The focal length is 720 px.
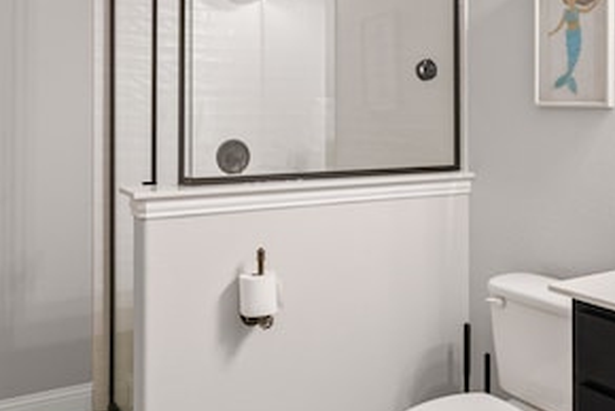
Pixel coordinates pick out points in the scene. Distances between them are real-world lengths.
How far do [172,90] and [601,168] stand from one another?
1328mm

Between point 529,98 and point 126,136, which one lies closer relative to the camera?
point 529,98

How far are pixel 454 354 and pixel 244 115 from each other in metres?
1.21

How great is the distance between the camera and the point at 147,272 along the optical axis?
214 centimetres

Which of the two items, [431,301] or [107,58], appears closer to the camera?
[431,301]

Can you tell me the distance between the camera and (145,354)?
2.17 metres

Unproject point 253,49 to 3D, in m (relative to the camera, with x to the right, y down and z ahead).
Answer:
(-0.17, -0.51, 2.35)

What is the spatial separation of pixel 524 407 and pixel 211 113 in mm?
1314

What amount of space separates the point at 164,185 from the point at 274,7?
2.30 ft

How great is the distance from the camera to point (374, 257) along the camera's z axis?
98.6 inches

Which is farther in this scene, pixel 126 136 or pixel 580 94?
pixel 126 136

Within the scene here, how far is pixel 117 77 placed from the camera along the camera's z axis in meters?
3.07

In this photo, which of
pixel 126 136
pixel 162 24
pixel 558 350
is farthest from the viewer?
pixel 126 136

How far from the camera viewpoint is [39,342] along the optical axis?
3130 mm

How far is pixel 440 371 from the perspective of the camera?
8.82 feet

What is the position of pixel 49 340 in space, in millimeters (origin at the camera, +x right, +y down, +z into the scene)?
(-1052, 552, 3147)

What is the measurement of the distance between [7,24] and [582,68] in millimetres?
2209

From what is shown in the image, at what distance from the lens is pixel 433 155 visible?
2638 millimetres

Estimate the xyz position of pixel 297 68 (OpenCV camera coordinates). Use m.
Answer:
(-0.03, -0.47, 2.45)

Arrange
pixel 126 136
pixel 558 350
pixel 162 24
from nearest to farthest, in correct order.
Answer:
pixel 558 350 < pixel 162 24 < pixel 126 136

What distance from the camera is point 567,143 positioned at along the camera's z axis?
2216mm

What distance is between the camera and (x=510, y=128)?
2444mm

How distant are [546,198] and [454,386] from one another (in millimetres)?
856
